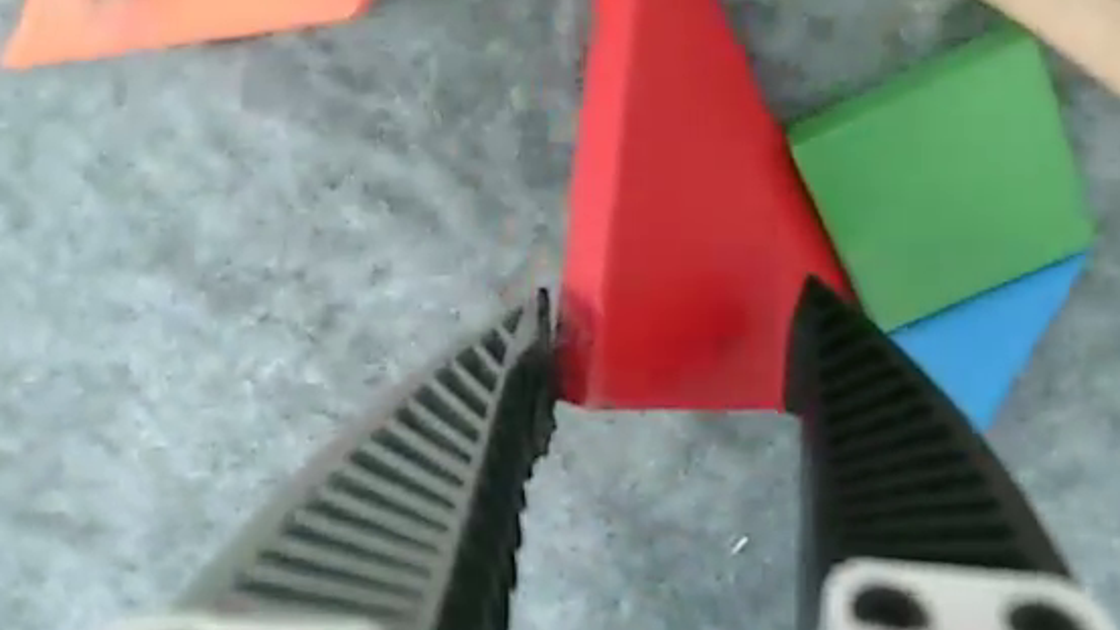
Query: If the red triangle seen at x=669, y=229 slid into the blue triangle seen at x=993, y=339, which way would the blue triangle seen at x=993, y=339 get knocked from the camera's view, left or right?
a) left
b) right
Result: b
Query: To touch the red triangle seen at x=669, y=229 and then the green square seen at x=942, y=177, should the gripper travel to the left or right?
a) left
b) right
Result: b
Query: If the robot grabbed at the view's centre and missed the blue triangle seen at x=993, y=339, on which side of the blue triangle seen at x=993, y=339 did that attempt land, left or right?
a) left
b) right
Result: a
